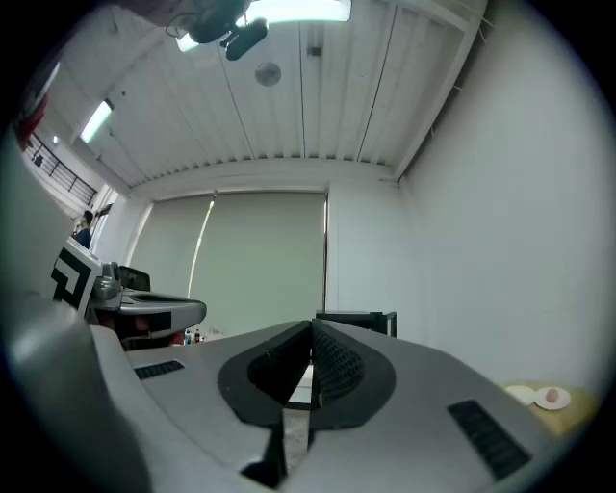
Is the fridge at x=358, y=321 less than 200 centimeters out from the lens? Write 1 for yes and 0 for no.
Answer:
1
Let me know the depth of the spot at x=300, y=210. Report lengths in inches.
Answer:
Around 82.9 inches
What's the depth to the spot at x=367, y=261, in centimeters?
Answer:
Around 160.5 centimeters
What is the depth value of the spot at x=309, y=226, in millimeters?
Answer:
Around 2010 millimeters
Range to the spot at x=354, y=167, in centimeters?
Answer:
Around 205.0 centimeters
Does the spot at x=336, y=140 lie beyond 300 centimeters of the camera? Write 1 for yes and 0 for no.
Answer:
0
